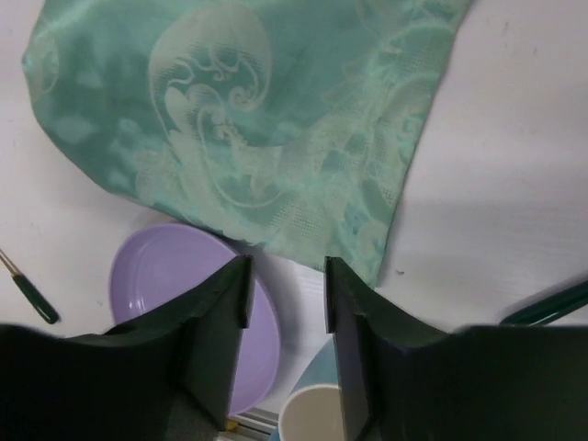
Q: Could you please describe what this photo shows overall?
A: A dark two-fingered gripper is over a white surface with a green patterned cloth spread across it. A purple plate lies by the cloth, with a pale, cup-like object partly visible at the bottom. There is a slim, dark-handled item at the left and another dark green object at the right edge.
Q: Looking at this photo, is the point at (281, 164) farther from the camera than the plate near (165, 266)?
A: No
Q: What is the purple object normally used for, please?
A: Holding or serving food
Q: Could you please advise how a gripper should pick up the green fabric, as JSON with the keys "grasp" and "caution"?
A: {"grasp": "Pinch a free edge or corner gently and lift slowly", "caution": "Avoid dragging it against nearby items"}
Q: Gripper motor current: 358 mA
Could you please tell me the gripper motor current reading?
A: The gripper motor current is 358 mA.
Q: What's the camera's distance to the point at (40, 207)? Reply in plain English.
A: 16.6 in, roughly.
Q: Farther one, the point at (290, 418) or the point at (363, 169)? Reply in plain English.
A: The more distant is the point at (363, 169).
